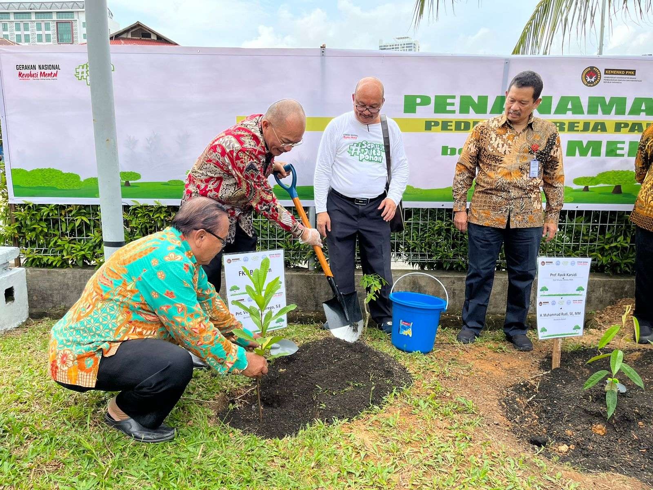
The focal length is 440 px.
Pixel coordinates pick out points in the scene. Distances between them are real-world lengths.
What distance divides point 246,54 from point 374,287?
241cm

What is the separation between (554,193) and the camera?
363 centimetres

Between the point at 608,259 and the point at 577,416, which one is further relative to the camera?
the point at 608,259

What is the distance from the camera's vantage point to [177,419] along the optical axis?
256 cm

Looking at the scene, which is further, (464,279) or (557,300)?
(464,279)

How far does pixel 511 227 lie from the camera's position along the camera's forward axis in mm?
3539

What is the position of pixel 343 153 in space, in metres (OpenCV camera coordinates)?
(0.13, -0.74, 3.60)

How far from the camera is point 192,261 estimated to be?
2.18 metres

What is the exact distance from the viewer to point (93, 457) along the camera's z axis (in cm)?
224

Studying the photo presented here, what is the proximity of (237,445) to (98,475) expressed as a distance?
2.17 ft

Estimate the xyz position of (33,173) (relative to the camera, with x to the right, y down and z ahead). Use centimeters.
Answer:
(-281, -68, 427)

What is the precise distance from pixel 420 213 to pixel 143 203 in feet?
8.83

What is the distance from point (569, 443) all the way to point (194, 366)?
2.41 m

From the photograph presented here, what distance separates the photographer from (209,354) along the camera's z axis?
217cm

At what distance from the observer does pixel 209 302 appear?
8.43ft

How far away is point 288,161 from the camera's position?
166 inches

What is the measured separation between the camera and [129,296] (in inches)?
84.5

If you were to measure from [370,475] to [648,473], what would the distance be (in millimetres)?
1393

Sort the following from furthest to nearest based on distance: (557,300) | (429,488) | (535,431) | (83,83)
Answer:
(83,83) > (557,300) > (535,431) > (429,488)

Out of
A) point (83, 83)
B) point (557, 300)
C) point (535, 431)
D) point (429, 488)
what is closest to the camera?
point (429, 488)

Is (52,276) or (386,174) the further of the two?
(52,276)

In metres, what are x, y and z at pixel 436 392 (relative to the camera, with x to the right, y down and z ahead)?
(0.73, 0.98, 2.94)

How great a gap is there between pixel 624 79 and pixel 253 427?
4.40m
